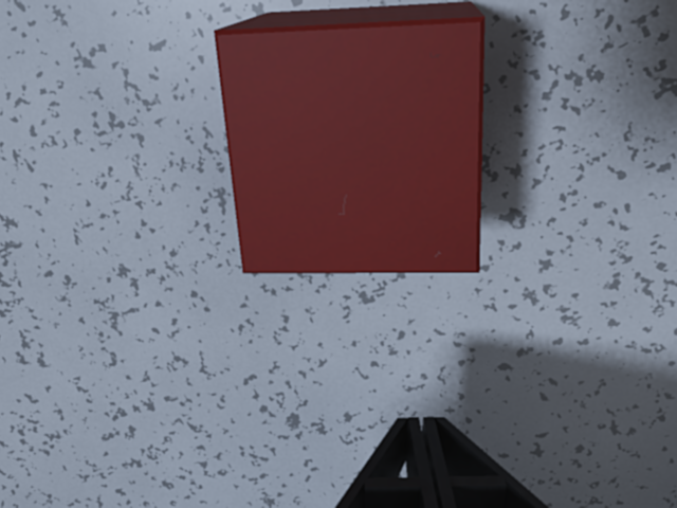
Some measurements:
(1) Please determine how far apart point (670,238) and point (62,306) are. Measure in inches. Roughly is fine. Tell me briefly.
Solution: The Euclidean distance from point (670,238) to point (62,306) measures 5 inches.
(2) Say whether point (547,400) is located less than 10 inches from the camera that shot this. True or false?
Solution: True
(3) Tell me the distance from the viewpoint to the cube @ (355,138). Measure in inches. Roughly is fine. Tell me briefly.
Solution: From the lens, the cube @ (355,138) is about 4 inches away.
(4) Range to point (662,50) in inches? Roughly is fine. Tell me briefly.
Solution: Point (662,50) lies at roughly 5 inches from the camera.
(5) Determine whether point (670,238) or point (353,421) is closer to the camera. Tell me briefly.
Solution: Out of point (670,238) and point (353,421), closest to the camera is point (670,238).
